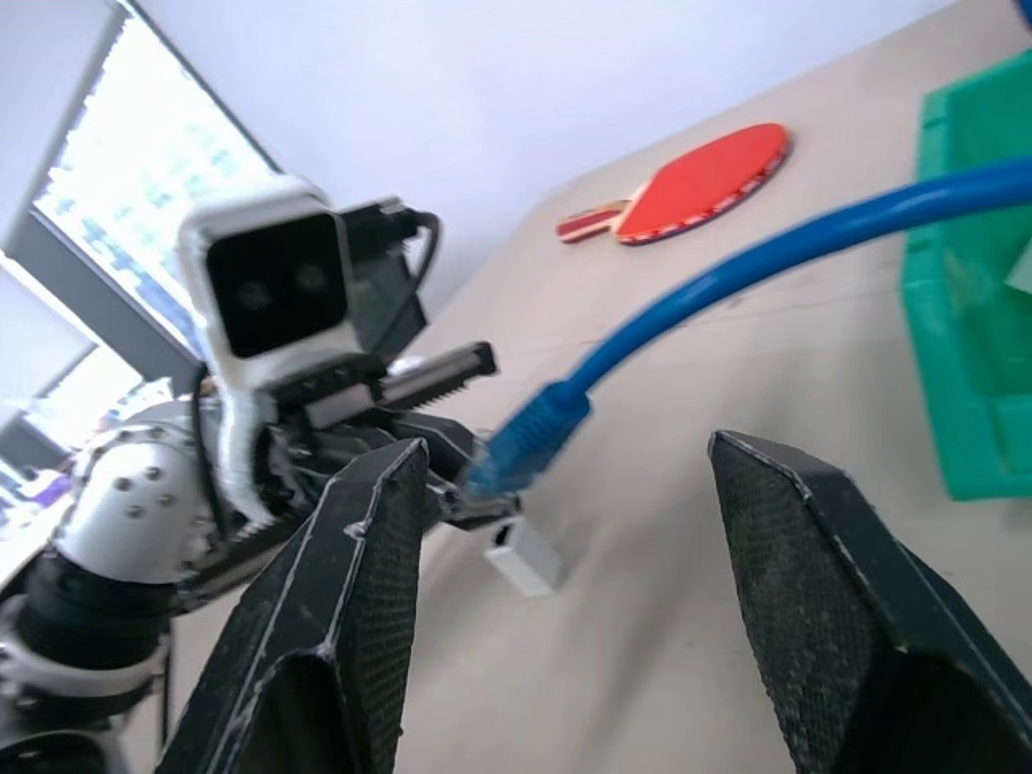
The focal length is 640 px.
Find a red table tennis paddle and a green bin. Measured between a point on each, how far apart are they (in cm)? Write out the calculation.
Red table tennis paddle: pixel (715, 176), depth ≈ 51.5 cm
Green bin: pixel (969, 321), depth ≈ 18.4 cm
Difference in the image plane ≈ 15.6 cm
Depth difference = 51.5 - 18.4 = 33.1 cm
Distance = sqrt(difference in the image plane^2 + depth difference^2) = sqrt(15.6^2 + 33.1^2) = 36.6 cm
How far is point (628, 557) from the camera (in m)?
0.270
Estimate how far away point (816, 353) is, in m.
0.294
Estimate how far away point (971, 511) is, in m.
0.190
